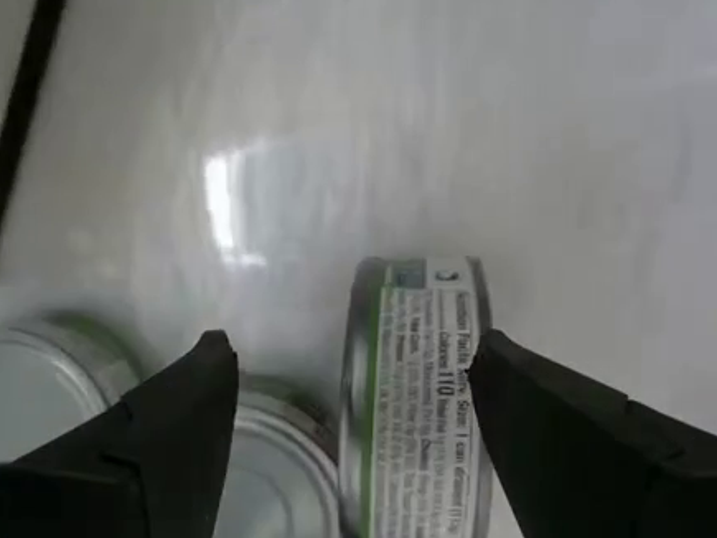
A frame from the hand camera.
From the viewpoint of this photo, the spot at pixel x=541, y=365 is 0.091 m away.
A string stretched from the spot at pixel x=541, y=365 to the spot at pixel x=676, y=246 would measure 0.130 m.
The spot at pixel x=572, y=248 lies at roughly 0.193 m from the camera.
